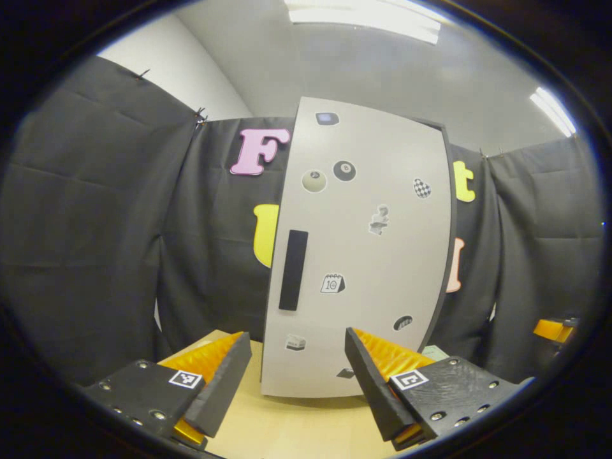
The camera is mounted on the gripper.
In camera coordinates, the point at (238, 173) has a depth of 98.1 centimetres.
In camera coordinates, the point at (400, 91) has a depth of 150.6 centimetres.
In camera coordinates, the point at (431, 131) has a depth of 41.7 centimetres.
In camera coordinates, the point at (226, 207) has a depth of 94.2 centimetres.
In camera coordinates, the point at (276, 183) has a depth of 96.0 centimetres.
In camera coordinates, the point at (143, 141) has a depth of 68.7 centimetres.
